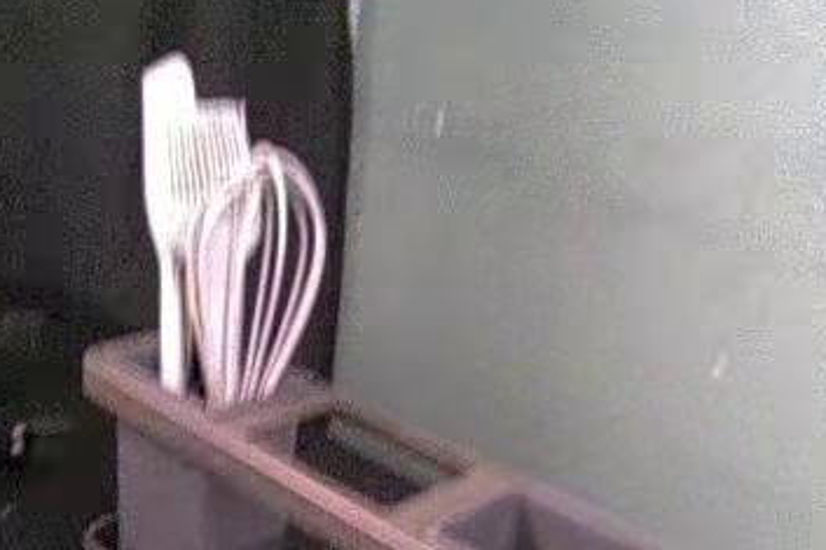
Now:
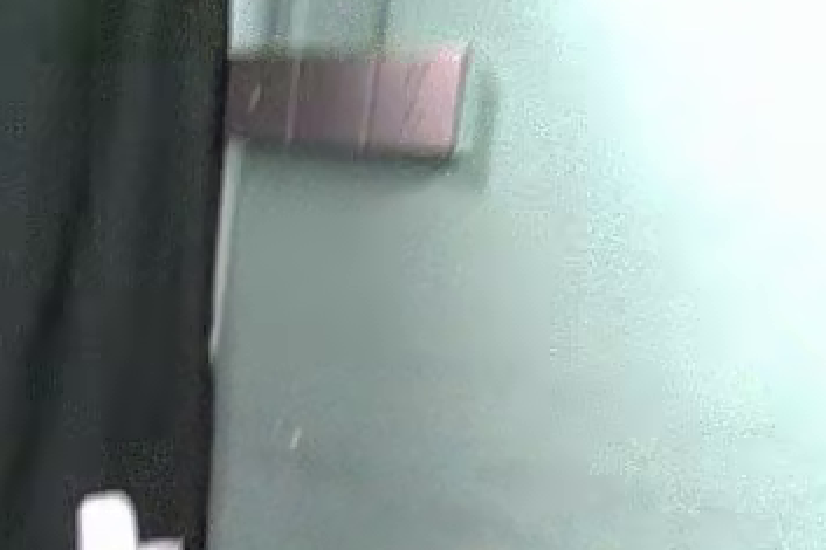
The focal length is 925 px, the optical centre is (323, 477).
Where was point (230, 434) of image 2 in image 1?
[368, 120]
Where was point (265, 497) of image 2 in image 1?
[404, 191]
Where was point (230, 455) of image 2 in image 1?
[368, 145]
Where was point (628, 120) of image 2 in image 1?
out of view
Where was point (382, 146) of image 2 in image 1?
out of view
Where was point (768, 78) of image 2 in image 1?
out of view
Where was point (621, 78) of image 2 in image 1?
out of view
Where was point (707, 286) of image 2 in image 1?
out of view
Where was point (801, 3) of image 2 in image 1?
out of view
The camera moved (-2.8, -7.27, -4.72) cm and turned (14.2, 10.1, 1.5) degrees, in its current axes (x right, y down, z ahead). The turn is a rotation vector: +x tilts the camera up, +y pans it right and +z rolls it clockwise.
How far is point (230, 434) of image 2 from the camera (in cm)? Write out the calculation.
In image 1: (368, 120)
Lens distortion: small
Without the rotation = (368, 120) rotated by (-14.2, -10.1, -1.5) degrees = (200, 365)
Shift in y = 365 − 434 = -69 px
Pixels from centre = 365 − 477 = -112 px
Depth = (focal length × move down − pixels from centre × move ahead) / shift = (925 × (-7.27) − (-112) × (-4.72)) / (-69) = (-6724.75 − 528.64) / (-69) = -7253.39 / (-69) = 105.1 cm
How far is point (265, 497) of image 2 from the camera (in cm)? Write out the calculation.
In image 1: (404, 191)
Lens distortion: small
Without the rotation = (404, 191) rotated by (-14.2, -10.1, -1.5) degrees = (235, 429)
Shift in y = 429 − 497 = -68 px
Pixels from centre = 429 − 477 = -48 px
Depth = (focal length × move down − pixels from centre × move ahead) / shift = (925 × (-7.27) − (-48) × (-4.72)) / (-68) = (-6724.75 − 226.56) / (-68) = -6951.31 / (-68) = 102.2 cm
